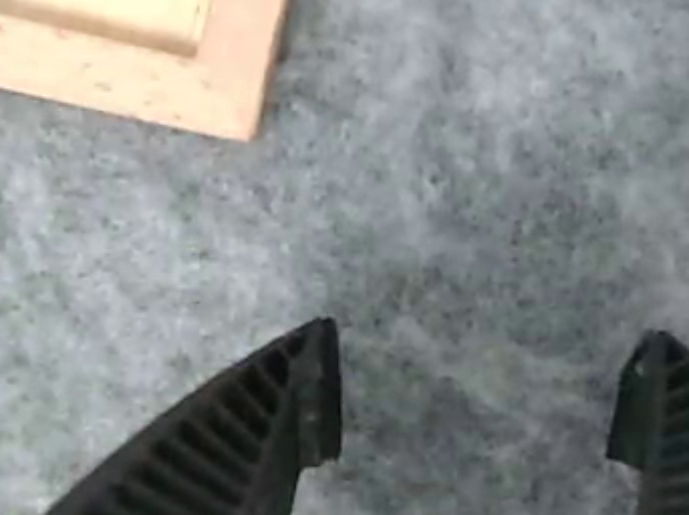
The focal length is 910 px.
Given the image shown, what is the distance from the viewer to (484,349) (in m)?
0.137

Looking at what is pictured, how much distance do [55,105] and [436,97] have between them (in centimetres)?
5.4

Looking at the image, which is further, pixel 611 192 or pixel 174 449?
pixel 611 192

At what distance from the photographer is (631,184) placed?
0.134m

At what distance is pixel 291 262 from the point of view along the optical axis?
134 millimetres

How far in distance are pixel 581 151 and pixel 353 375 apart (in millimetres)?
47

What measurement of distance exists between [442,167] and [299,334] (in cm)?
3.3

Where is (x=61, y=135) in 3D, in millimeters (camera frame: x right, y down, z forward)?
(-40, -17, 130)

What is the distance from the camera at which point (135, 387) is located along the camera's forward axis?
0.136 metres

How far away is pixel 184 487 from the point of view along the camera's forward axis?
9.8 cm

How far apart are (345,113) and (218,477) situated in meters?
0.056

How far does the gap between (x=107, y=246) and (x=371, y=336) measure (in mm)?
40

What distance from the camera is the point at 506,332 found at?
137 mm

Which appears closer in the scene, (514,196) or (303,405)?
(303,405)

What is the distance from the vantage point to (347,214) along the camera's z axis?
13.3 cm

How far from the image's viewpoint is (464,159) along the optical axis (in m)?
0.133

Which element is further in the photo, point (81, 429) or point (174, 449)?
point (81, 429)

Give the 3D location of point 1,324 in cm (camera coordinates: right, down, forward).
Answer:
(-4.9, 0.9, 13.4)

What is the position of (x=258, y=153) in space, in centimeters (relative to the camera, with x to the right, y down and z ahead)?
(-1.2, -1.5, 13.2)

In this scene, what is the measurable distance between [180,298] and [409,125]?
0.042 meters

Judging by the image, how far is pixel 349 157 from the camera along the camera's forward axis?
0.434ft
